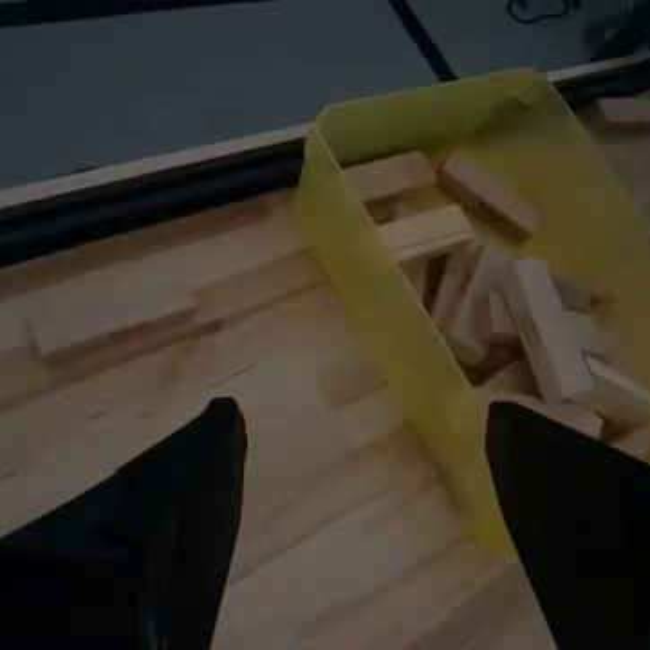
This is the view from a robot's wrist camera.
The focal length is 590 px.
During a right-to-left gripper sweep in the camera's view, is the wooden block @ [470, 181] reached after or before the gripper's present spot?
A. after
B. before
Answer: B.
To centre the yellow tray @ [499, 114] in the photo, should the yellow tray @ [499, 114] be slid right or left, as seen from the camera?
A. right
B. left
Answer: B.
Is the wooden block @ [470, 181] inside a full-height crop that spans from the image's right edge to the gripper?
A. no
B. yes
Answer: B.
